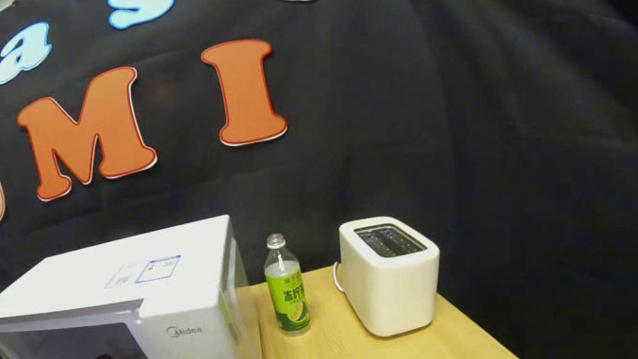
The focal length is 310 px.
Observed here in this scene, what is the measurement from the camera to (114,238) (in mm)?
585

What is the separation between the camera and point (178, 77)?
587mm

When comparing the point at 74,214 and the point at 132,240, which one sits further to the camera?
the point at 74,214

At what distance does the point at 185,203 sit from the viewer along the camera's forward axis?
627 millimetres

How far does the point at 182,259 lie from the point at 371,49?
2.277 ft

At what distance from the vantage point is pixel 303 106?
26.57 inches

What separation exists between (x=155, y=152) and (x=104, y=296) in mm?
444

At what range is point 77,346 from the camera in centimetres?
31.9

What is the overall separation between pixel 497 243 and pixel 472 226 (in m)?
0.095

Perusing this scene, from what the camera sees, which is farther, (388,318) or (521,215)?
(521,215)

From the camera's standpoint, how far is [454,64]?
0.713m

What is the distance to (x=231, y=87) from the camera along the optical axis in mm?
624

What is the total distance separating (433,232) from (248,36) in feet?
2.475

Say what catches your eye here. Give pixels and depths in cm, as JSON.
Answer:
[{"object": "microwave", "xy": [156, 301], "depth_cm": 21.9}, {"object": "toaster", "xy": [389, 276], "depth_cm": 41.0}, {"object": "green bottle", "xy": [287, 297], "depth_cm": 46.0}]

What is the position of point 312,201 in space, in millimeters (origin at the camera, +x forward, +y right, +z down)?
(710, -15, 58)

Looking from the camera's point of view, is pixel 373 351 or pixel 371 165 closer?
pixel 373 351

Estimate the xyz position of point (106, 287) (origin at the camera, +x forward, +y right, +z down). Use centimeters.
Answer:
(24.7, -23.3, 12.4)

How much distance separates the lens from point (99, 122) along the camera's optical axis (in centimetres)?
54.5
